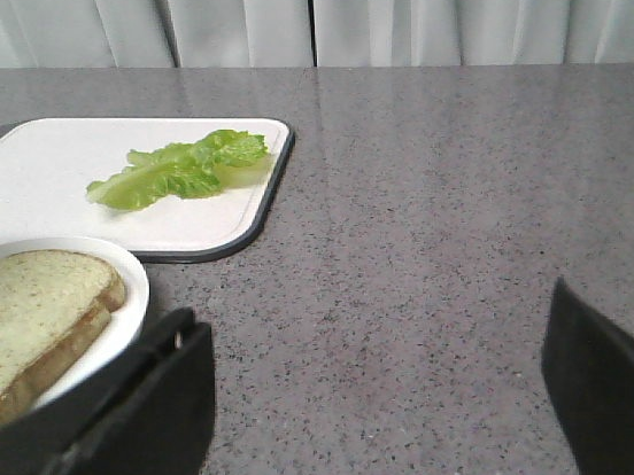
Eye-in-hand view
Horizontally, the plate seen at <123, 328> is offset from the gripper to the left.
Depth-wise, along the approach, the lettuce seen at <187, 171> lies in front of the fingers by 38 cm.
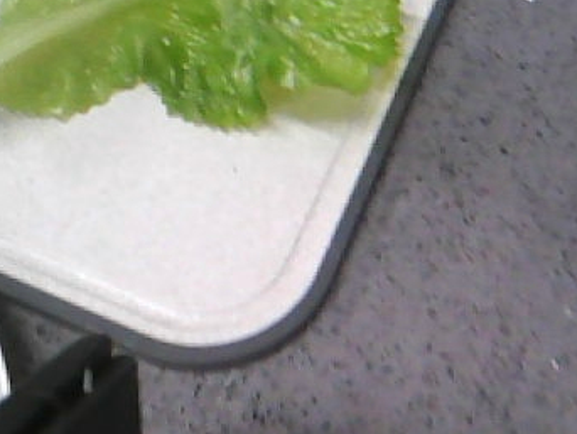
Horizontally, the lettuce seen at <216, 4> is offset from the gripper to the left.
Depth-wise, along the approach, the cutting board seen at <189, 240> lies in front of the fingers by 14 cm.
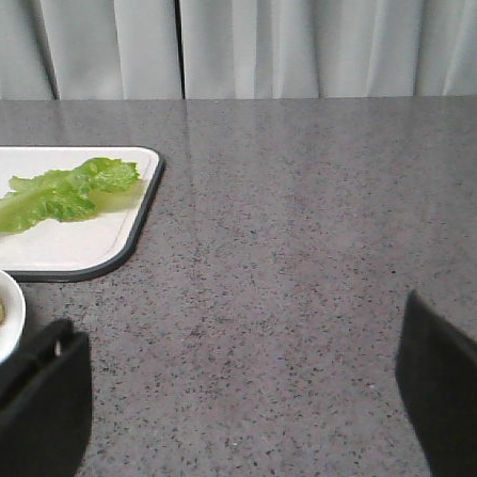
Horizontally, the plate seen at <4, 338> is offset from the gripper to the left.
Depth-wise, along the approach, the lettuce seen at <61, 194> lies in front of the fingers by 38 cm.
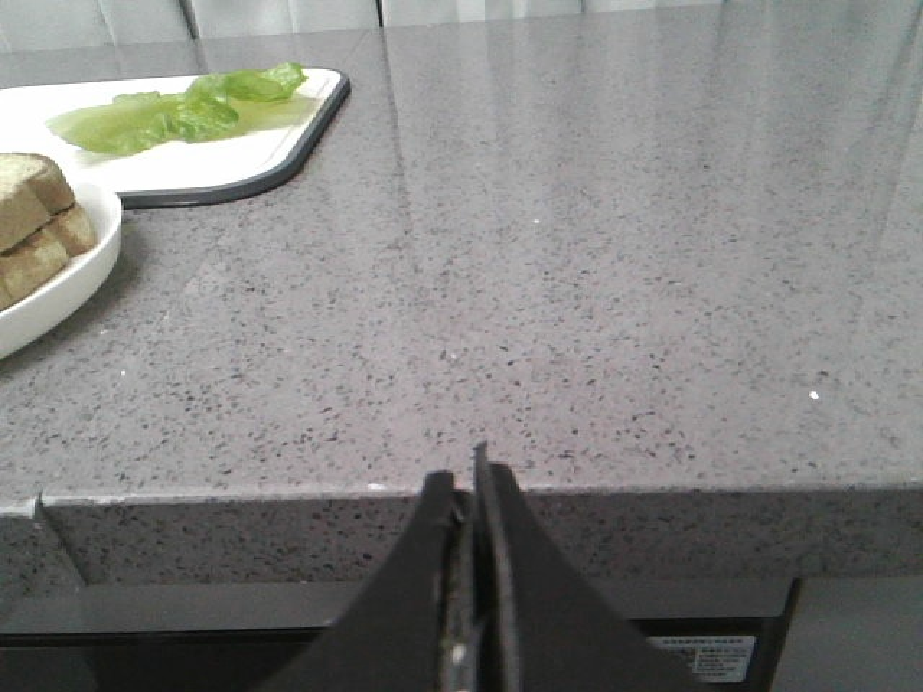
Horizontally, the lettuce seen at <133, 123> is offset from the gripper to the left.
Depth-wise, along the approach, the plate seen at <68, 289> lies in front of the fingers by 16 cm.
